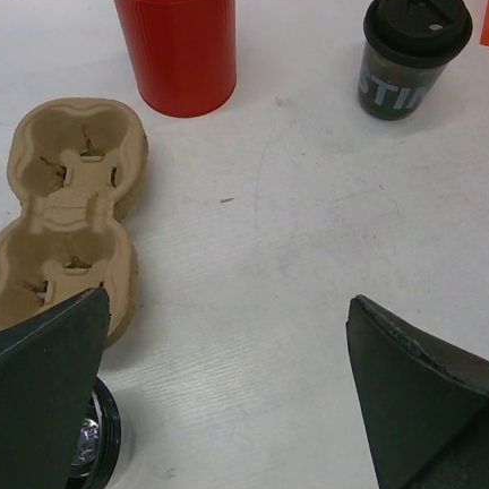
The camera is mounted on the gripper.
How far into the scene is the black lid, counting from the camera?
Answer:
Around 14.1 inches.
Quick one: fingertip distance to the red cup?
Answer:
Around 11.3 inches.
How far to the side of the end effector does the black lid lie?
Answer:
5.7 inches right.
